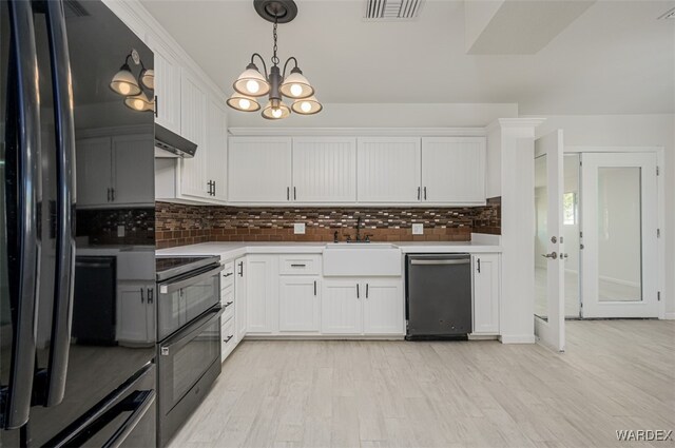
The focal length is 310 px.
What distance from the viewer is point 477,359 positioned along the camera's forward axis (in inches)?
106

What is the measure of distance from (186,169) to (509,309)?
325 cm

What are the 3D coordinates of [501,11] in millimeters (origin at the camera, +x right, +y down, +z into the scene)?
(884, -1149, 1690)

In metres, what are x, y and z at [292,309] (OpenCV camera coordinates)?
(-0.44, 0.85, 3.10)

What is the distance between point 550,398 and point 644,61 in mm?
2929

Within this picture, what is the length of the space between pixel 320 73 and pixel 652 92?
3.52 meters

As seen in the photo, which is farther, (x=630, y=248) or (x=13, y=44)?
(x=630, y=248)

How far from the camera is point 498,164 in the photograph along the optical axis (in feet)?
10.5

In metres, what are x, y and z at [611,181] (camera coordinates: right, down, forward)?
(3.39, -0.52, 3.88)

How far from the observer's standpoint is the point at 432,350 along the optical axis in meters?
2.90

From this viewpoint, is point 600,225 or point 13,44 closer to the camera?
point 13,44

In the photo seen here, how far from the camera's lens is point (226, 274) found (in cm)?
257

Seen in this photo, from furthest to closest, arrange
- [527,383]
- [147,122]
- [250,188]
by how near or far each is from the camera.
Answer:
[250,188], [527,383], [147,122]

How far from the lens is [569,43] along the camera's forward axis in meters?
2.40

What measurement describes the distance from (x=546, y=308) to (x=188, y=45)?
396 cm

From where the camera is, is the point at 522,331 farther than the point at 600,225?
No

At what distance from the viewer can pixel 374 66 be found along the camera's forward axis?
2.73m

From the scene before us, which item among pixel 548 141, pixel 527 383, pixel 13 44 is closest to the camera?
pixel 13 44

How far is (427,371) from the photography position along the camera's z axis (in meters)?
2.49

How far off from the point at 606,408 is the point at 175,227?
142 inches

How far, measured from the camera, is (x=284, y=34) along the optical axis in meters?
2.25

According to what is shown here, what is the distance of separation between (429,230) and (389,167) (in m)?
0.95

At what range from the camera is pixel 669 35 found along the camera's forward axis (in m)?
2.34
